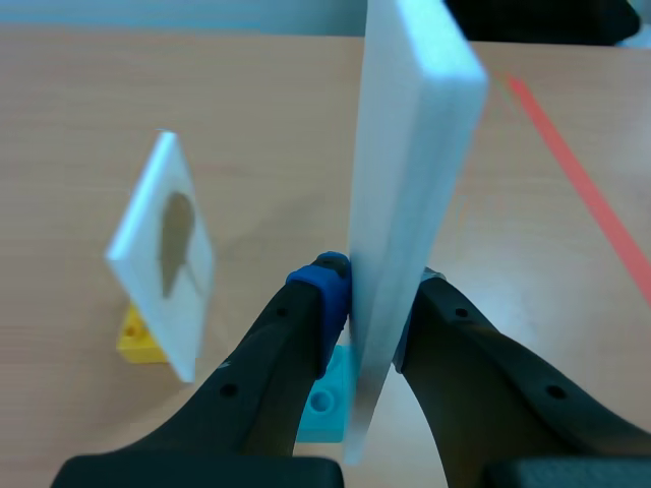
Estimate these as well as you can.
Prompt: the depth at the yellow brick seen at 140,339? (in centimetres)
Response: About 21.0cm.

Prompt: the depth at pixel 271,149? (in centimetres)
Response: About 34.7cm.

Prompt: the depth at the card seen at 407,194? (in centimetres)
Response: About 6.0cm.

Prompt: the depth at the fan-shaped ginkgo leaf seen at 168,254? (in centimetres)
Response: About 17.8cm.

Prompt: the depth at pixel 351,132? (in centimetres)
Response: About 36.9cm.

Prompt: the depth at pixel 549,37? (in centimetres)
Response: About 67.6cm.

